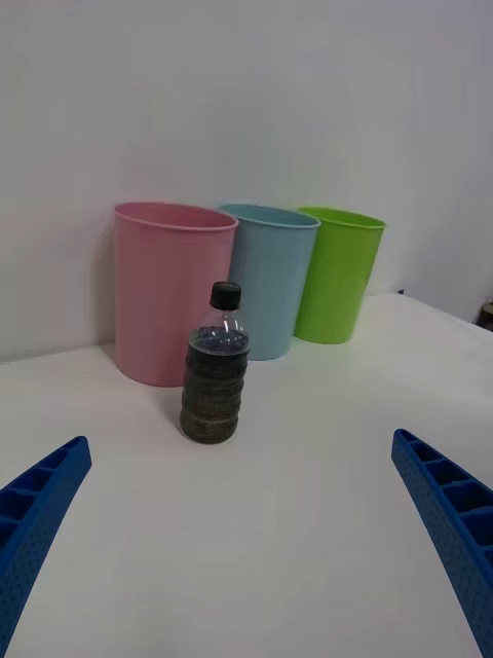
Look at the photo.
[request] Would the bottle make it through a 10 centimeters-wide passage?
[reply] yes
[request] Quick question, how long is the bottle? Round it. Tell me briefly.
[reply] Around 19 centimeters, longest side.
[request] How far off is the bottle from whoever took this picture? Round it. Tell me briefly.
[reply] Close to 42 centimeters.
